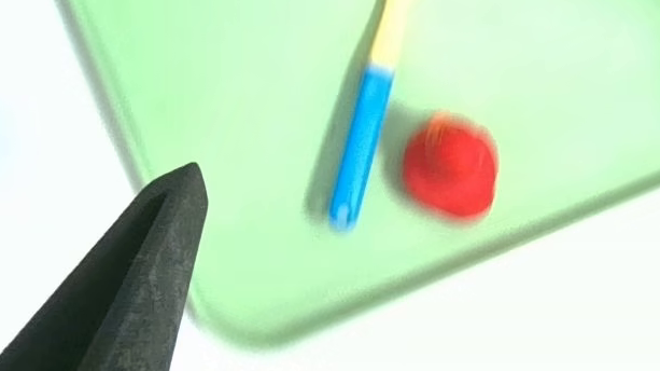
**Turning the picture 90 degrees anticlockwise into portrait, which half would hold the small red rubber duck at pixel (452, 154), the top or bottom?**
top

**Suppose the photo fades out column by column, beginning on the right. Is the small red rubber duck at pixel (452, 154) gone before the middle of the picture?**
yes

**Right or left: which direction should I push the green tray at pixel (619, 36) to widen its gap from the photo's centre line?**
right

